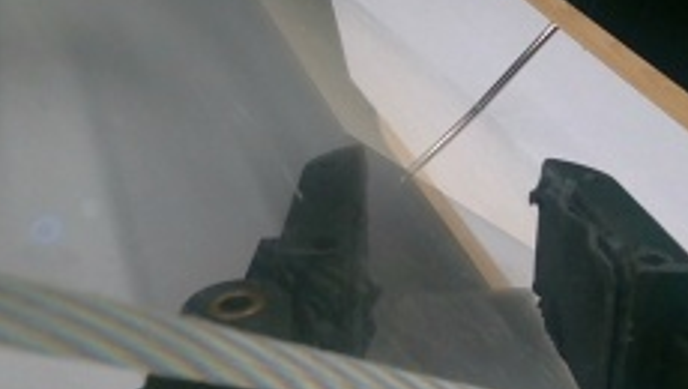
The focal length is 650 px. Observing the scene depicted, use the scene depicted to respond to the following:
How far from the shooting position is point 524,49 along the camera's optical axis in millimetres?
485

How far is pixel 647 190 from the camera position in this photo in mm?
368

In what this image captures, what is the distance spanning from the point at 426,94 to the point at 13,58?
0.722 feet

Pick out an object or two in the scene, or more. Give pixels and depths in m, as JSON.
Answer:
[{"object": "plate", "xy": [52, 187], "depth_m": 0.269}, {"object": "pin", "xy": [468, 118], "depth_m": 0.382}]

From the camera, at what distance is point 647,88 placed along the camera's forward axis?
52.6 centimetres

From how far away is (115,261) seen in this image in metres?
0.25

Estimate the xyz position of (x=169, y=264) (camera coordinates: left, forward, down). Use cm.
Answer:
(6.5, 25.1, 2.6)

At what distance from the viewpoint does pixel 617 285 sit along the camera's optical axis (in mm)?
75

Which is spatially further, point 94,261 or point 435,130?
point 435,130

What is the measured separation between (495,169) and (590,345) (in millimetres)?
270

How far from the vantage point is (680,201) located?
0.37 metres

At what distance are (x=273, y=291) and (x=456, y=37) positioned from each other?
42.4cm

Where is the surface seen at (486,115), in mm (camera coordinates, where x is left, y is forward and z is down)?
(-87, 392, -49)

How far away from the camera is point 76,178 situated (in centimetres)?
27.5

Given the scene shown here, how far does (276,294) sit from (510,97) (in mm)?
368

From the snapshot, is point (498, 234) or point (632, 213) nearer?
point (632, 213)

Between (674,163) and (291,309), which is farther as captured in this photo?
(674,163)

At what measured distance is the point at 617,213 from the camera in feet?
0.28
